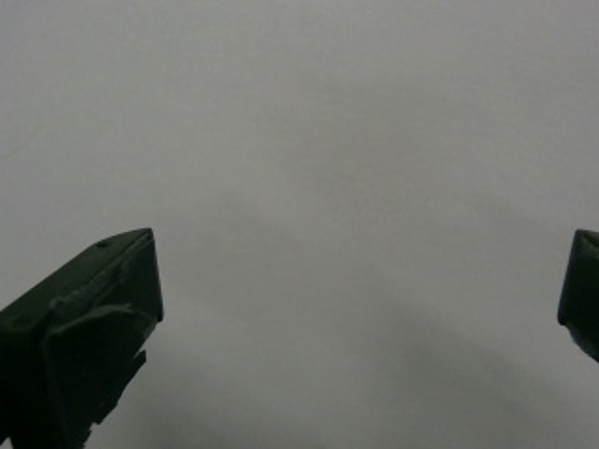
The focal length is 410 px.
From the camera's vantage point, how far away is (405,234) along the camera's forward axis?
6.05 inches

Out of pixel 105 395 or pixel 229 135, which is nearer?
pixel 105 395

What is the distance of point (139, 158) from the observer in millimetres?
180

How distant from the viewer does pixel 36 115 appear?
0.646ft

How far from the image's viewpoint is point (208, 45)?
0.663 feet

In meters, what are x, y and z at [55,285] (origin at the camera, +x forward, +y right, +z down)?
(0.069, -0.040, 0.010)

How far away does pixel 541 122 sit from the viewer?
0.17m

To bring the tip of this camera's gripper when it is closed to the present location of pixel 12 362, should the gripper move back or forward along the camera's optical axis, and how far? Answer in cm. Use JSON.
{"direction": "back", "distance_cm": 5.3}

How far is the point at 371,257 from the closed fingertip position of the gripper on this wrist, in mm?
42

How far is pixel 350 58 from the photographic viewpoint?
18.9 cm

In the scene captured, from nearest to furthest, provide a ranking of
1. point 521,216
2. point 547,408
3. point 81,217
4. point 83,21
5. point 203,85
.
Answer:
1. point 547,408
2. point 521,216
3. point 81,217
4. point 203,85
5. point 83,21

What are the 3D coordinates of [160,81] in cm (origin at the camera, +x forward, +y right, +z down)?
(19.6, -6.6, -6.8)

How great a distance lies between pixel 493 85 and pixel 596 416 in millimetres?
134

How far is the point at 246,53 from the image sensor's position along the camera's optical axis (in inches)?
7.78

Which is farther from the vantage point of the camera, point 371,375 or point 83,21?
point 83,21

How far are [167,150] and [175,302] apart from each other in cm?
6.8

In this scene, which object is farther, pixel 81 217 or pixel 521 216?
pixel 81 217

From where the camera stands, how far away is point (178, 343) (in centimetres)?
14.8

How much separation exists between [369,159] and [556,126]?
0.263ft

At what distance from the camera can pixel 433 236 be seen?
0.15 m

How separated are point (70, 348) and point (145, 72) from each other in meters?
0.17

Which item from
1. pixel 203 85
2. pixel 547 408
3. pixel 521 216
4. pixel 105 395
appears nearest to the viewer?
pixel 105 395

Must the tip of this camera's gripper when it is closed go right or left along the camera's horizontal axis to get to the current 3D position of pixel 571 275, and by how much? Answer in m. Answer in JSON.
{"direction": "right", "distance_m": 0.043}

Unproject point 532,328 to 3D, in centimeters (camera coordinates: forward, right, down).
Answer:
(13.6, 8.1, 3.6)

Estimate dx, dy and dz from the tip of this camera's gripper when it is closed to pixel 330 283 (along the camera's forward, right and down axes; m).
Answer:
(0.038, -0.003, 0.013)

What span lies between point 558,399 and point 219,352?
0.11 m

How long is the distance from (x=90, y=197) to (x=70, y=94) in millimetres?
61
